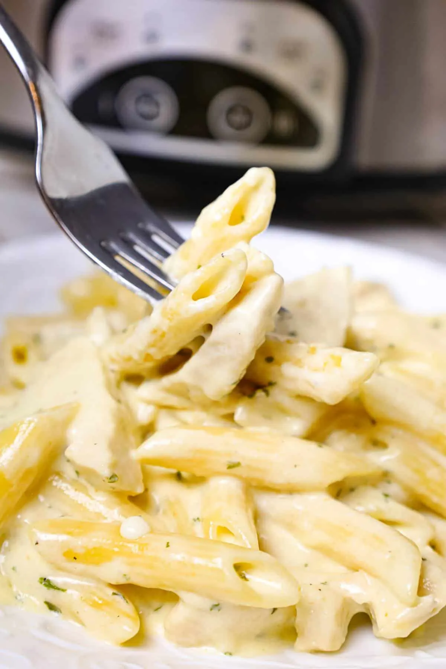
Prompt: In this picture, how far from the camera is the penne pasta seen at (166, 562)?
(A) 0.355 meters (B) 0.215 meters
Response: B

Prompt: Between the penne pasta seen at (166, 562) and the fork tine seen at (126, 276), how far is it?
(A) 0.064 meters (B) 0.126 meters
Response: A

Prompt: What's the grasp width for the penne pasta seen at (166, 562)?
Response: 0.011 meters

Prompt: How far into the scene is the fork tine seen at (126, 276), counting from the camera?
(A) 1.009 meters (B) 0.241 meters (C) 0.493 meters
Response: B

Prompt: Ignore everything else; how wide is the fork tine seen at (126, 276)?
Response: 0.003 meters

Prompt: What would a ruler say the penne pasta seen at (166, 562) is, lengthwise?
(A) 0.053 meters (B) 0.032 meters
Response: A

